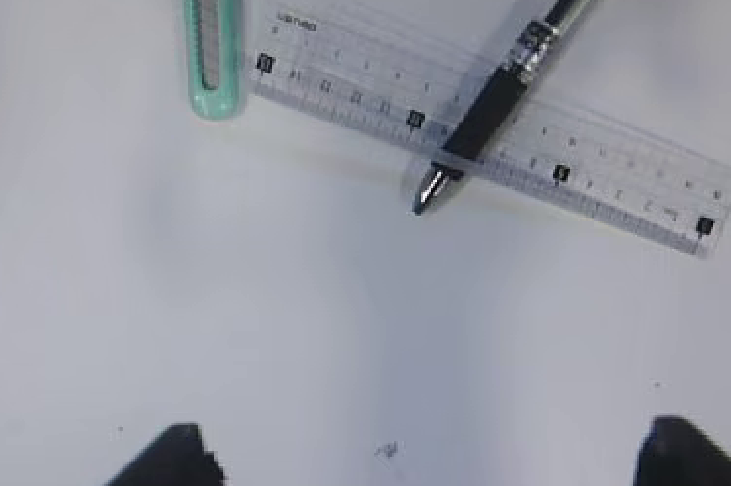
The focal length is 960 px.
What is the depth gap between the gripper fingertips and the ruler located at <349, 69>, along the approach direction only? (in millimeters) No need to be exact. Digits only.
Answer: 198
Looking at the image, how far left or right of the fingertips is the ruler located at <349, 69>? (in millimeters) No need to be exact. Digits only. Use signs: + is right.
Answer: -17
